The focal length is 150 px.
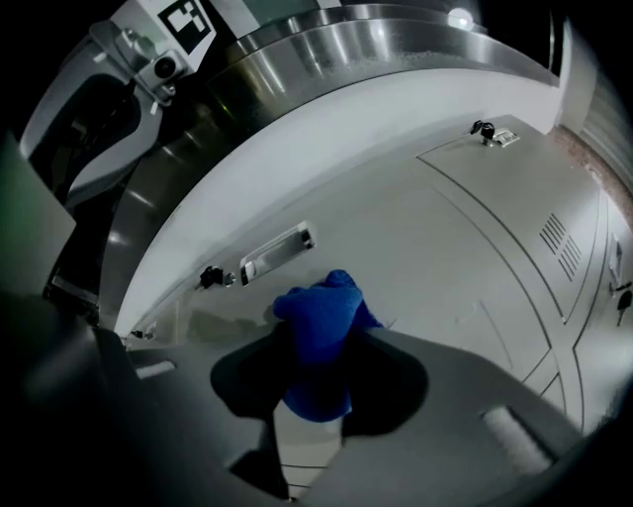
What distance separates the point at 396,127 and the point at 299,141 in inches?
6.81

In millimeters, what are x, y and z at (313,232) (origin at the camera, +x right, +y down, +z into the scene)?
(-5, -22, 169)

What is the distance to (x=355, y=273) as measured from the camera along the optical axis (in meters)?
0.129

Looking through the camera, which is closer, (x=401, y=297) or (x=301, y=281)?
(x=401, y=297)

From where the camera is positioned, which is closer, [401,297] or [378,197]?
[401,297]

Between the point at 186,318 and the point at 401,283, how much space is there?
1.042ft

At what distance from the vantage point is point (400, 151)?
0.180 meters

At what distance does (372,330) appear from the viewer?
8.5 cm

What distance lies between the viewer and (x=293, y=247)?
0.556 ft

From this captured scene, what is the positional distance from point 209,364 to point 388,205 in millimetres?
290

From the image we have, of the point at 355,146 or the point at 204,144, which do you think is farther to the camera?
the point at 355,146

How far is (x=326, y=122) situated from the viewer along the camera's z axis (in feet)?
0.579

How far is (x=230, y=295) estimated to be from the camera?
0.175 meters

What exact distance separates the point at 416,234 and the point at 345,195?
3.71 inches

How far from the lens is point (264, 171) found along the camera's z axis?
7.97 inches

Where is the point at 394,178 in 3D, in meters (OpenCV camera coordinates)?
(0.093, -0.088, 0.160)

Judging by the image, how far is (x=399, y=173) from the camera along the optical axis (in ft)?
0.526

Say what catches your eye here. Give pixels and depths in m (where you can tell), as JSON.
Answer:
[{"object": "clear pull handle", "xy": [279, 252]}, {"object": "small key lock", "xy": [210, 277], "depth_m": 0.165}]
